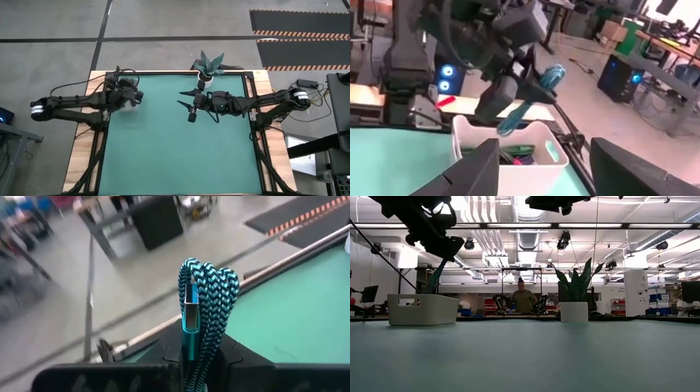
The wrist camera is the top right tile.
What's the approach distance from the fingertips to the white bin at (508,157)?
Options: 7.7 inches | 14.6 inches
14.6 inches
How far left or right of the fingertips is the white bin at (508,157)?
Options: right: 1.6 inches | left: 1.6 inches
left: 1.6 inches
